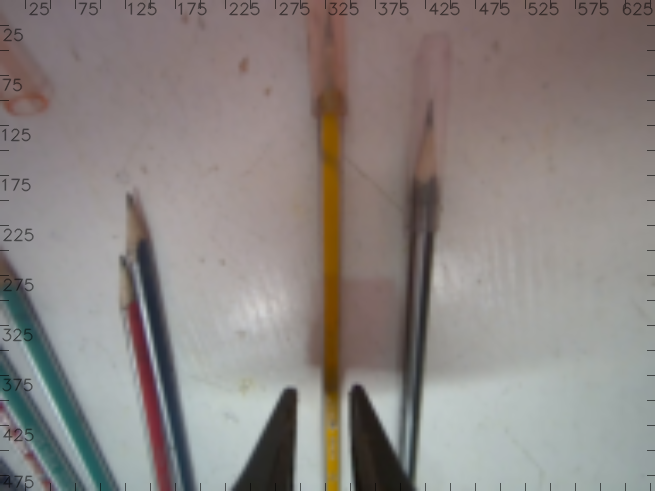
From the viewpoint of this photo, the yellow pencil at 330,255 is 9.5 cm away.
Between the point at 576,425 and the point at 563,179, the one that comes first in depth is the point at 563,179.
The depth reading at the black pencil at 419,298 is 9.7 cm.
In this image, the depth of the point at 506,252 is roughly 9.1 cm.
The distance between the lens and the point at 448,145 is 8.4 cm.
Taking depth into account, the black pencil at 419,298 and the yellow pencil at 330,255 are 3.5 cm apart.
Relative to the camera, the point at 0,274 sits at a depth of 11.1 cm.
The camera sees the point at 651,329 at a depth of 9.4 cm.
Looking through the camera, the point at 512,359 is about 10.2 cm away.
